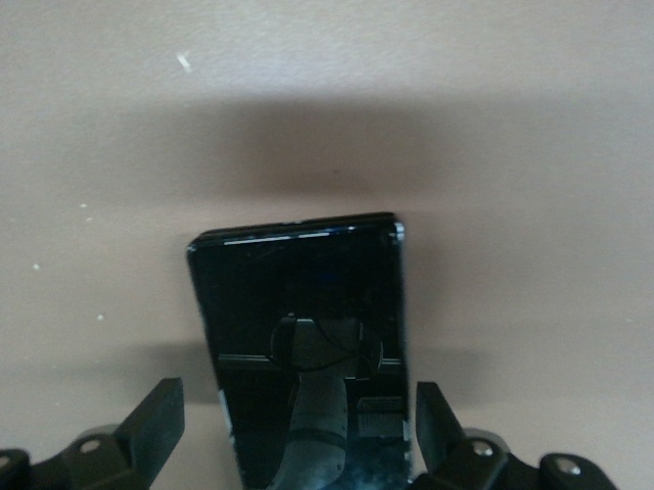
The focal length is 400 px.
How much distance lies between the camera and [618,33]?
0.372ft

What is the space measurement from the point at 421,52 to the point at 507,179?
0.049m

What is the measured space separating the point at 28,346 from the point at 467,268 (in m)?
0.170

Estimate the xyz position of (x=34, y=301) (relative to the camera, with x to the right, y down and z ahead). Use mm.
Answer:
(-110, 21, 146)

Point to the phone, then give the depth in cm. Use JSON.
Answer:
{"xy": [307, 306], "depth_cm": 13.3}

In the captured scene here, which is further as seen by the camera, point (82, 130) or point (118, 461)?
point (82, 130)

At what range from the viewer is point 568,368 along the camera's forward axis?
0.505ft

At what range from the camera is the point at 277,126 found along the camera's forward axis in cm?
12.4

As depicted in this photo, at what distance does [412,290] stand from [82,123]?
123 mm

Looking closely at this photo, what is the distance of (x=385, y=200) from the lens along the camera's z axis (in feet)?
0.432

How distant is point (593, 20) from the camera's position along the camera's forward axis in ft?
0.368

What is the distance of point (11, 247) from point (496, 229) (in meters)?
0.169

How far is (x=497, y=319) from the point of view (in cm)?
14.7

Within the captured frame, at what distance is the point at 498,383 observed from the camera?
15.7cm

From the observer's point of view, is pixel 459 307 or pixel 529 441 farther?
pixel 529 441

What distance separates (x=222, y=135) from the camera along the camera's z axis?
0.125m

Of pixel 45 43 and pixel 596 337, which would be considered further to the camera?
pixel 596 337

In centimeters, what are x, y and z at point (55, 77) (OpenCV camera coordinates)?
(-8.3, -5.1, 11.9)
